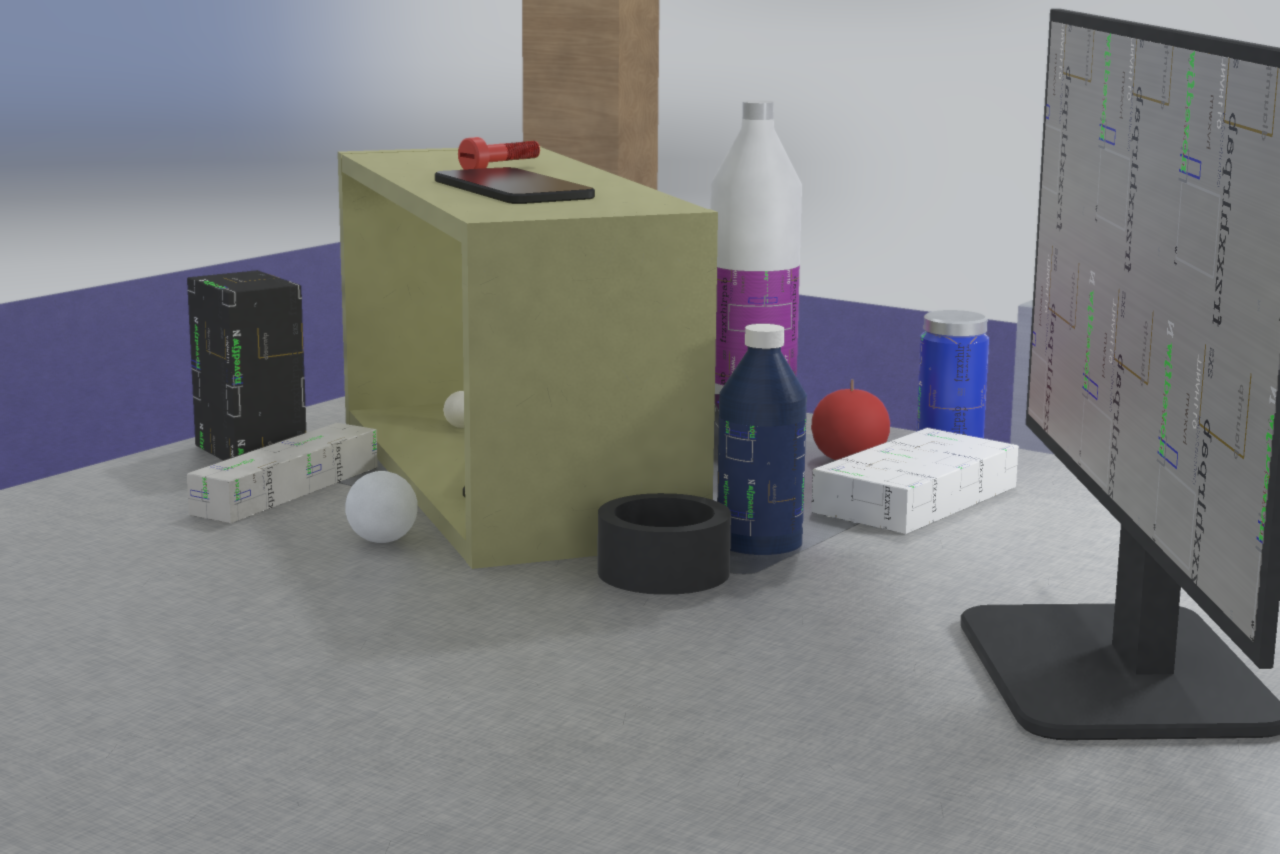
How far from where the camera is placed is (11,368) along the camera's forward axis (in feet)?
18.740

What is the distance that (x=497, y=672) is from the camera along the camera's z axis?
51.00 inches

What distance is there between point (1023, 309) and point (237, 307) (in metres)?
3.188

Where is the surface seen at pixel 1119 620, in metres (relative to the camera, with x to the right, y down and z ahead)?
(0.319, 0.129, 1.310)

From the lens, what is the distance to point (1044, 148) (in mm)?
1460

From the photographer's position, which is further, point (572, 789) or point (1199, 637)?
point (1199, 637)

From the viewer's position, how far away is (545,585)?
1464mm

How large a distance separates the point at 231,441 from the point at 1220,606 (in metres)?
0.969

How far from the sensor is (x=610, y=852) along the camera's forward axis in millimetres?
1048

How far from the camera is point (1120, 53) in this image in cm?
126.8

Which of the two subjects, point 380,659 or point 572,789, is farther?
point 380,659

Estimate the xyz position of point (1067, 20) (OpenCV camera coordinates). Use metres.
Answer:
(0.303, -0.288, 1.397)

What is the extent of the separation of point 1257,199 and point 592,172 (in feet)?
2.605

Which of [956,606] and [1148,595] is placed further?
[956,606]

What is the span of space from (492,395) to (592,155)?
6.690ft

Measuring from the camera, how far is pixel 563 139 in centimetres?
348.7

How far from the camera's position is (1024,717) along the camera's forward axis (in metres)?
1.207
